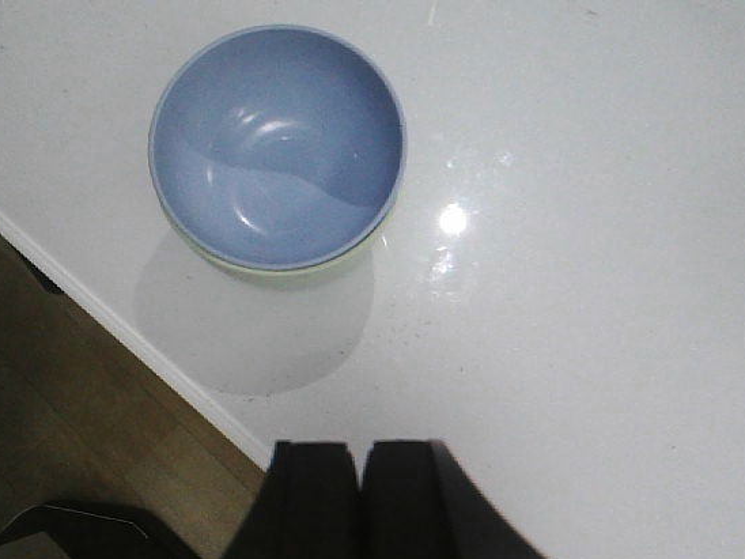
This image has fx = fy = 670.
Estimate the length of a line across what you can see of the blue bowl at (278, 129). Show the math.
Real size ~ 13.4 cm
Opposite edges: (150, 148), (404, 148)
Apparent size = 404 - 150 = 254 px
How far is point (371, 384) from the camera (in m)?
0.378
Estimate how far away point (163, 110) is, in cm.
35.8
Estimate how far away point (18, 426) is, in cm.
108.9
